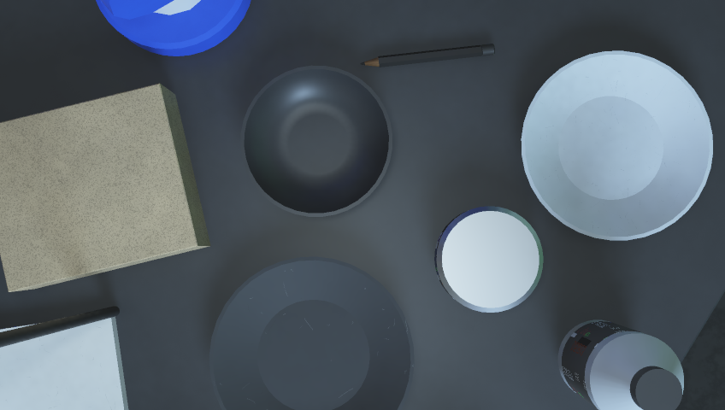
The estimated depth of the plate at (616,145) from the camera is 28.4 in.
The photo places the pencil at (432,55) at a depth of 28.5 in.
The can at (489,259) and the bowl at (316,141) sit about 6.8 in from each other.
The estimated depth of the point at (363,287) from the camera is 27.8 in.
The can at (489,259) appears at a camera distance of 27.1 in.
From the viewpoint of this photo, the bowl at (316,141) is 28.6 in away.
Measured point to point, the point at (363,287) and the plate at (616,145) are 9.5 in apart.
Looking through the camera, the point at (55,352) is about 28.2 in away.
